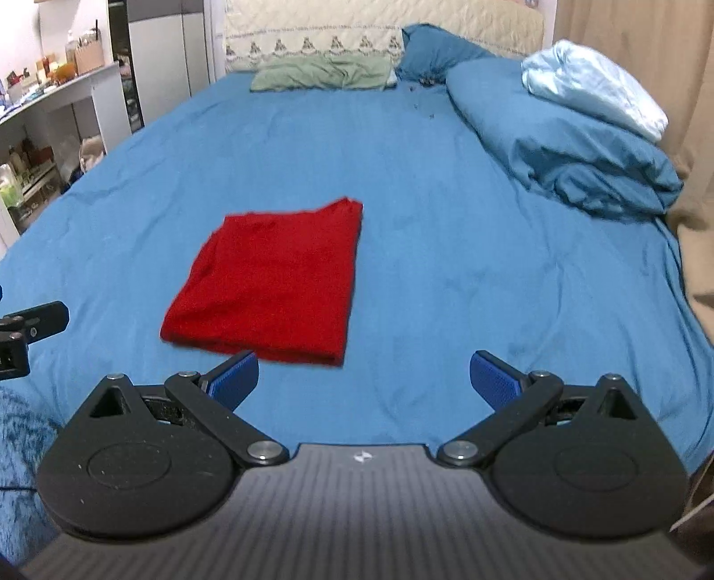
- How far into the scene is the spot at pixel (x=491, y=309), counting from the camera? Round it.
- 0.44 m
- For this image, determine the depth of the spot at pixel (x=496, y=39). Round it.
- 1.38 m
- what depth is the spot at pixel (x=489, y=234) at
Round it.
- 0.56 m
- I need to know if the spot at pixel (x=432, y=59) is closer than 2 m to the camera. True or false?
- true
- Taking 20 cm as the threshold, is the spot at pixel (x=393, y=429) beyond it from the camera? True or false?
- true
